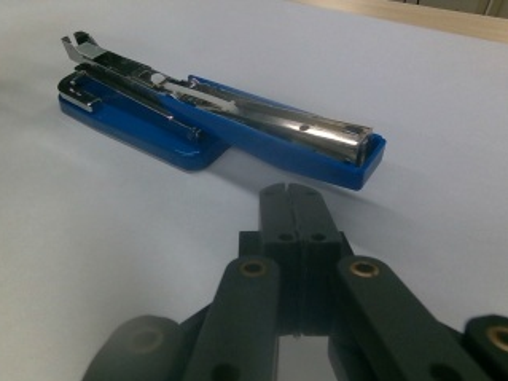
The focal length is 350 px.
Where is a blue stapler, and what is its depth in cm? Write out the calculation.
Position in the image: (182, 118)
Endpoints: (198, 169), (225, 87)
Size in the image = √((225 - 198)² + (169 - 87)²) = 86 px
Actual size ≈ 4.4 cm
Distance from the camera = focal length × actual size / size in the image = 350 × 4.4 / 86 = 17.9 cm
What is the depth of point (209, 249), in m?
0.15
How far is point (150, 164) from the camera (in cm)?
19.2
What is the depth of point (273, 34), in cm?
29.1
